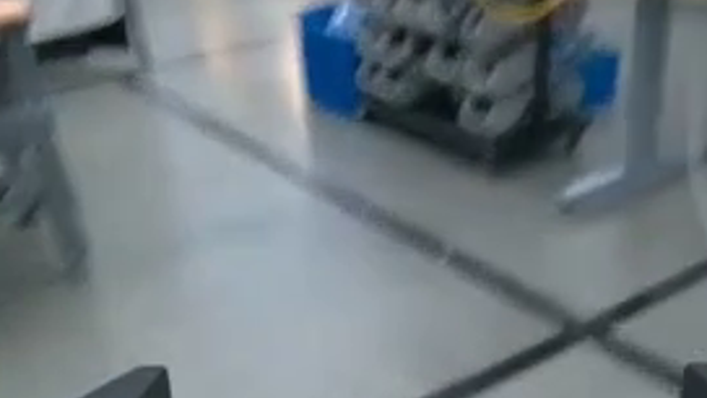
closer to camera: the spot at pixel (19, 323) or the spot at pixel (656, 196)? the spot at pixel (19, 323)
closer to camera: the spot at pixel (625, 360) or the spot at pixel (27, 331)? the spot at pixel (625, 360)
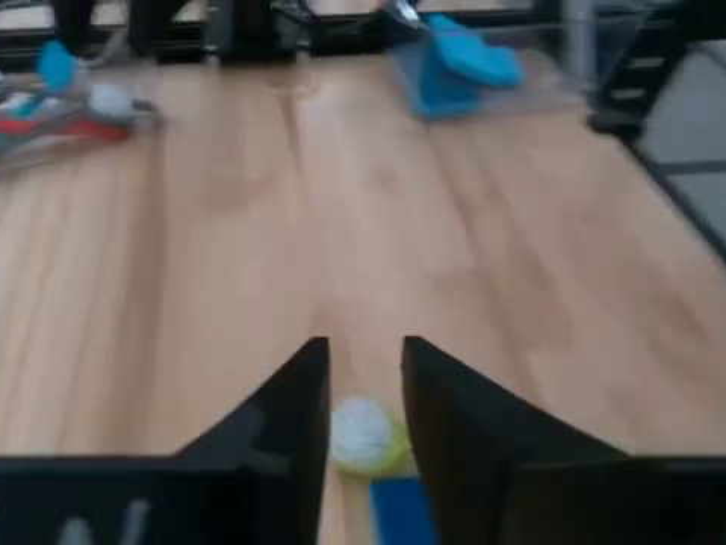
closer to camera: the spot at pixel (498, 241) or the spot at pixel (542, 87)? the spot at pixel (498, 241)
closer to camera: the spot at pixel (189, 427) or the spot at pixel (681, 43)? the spot at pixel (189, 427)
